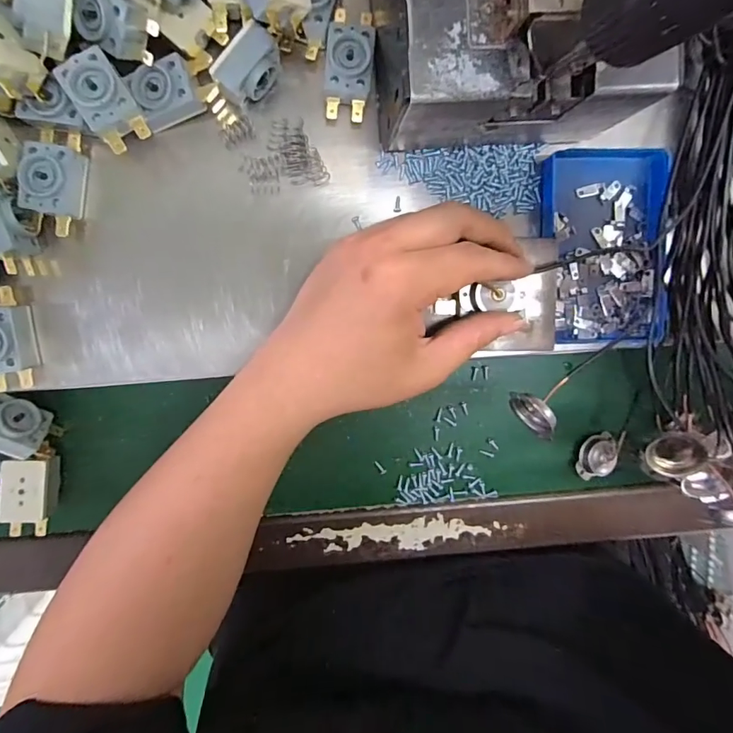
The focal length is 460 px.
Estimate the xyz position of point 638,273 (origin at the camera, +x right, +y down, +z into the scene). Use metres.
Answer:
(0.165, -0.059, 0.282)

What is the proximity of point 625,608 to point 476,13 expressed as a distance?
0.34 meters

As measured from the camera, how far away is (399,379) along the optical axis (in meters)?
0.22

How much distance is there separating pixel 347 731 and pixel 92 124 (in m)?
0.35

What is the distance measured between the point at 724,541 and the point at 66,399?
1.16 meters

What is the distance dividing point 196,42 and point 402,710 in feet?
1.28

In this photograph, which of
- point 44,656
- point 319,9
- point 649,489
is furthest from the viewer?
point 649,489

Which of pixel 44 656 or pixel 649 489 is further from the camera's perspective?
pixel 649 489

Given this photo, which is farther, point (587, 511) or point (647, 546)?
point (647, 546)

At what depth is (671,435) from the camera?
0.25m

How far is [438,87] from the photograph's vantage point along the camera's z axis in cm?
18.6

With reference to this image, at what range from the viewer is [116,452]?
0.988 ft

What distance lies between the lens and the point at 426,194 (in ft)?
0.88

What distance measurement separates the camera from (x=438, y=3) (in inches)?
7.12

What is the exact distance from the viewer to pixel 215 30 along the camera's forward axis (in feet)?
0.76

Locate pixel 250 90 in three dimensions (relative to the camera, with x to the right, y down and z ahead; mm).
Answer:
(-64, -151, 235)

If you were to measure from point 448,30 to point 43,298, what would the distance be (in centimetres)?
26.0

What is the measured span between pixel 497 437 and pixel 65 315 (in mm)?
285

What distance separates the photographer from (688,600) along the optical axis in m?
0.95

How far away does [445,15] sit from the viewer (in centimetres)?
18.2

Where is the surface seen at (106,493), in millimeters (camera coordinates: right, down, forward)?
(-172, 81, 304)

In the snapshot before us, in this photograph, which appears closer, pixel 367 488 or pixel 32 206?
pixel 32 206

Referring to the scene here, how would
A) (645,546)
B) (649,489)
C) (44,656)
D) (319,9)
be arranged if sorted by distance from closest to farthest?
(319,9) < (44,656) < (649,489) < (645,546)
